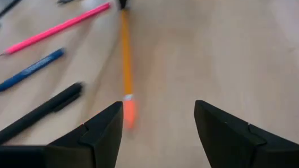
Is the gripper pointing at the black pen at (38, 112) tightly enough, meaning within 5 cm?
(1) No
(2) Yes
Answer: 1
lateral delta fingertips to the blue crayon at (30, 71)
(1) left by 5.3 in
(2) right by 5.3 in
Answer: 1
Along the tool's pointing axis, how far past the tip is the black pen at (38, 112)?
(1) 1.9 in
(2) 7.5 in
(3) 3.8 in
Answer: 1
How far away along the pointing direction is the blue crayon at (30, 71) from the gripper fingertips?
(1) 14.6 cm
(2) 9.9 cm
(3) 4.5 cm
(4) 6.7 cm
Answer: 2
